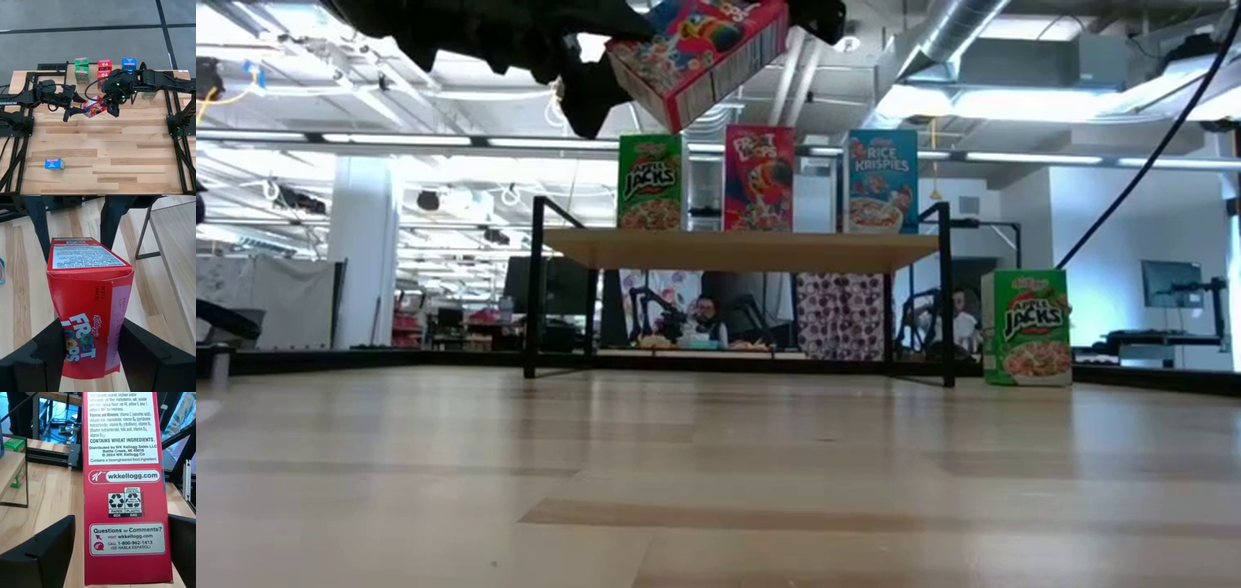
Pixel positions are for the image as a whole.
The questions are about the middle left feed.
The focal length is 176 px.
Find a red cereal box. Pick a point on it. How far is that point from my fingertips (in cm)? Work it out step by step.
Where the fingertips would meet: pixel (89, 325), depth ≈ 10.9 cm
Red cereal box: pixel (88, 305), depth ≈ 8.1 cm
Ahead = object depth - fingertip depth = 8.1 - 10.9 = -2.8 cm
Right of the fingertips ≈ -0.3 cm
Down from the fingertips ≈ -1.4 cm
Straight-line distance = √(ahead² + right² + down²) = √((-2.8)² + (-0.3)² + (-1.4)²) = 3.1 cm
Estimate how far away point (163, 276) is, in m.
0.413
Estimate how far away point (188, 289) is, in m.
0.246
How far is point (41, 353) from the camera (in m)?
0.063
